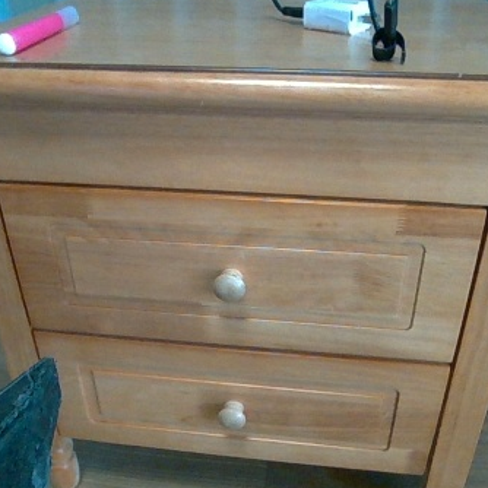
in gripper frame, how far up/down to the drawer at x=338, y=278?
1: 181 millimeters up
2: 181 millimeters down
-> 2: 181 millimeters down
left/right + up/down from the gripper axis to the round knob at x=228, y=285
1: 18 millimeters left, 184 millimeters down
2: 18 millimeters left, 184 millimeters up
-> 1: 18 millimeters left, 184 millimeters down
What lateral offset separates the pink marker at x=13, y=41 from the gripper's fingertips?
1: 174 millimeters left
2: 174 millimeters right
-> 1: 174 millimeters left
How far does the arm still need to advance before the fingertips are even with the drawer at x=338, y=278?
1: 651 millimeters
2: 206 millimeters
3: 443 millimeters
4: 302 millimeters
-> 4: 302 millimeters
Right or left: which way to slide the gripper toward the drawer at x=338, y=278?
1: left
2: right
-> 2: right
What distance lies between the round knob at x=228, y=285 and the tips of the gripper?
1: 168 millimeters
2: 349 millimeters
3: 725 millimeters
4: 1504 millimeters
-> 2: 349 millimeters
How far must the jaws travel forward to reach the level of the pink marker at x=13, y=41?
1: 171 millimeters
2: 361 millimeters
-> 2: 361 millimeters
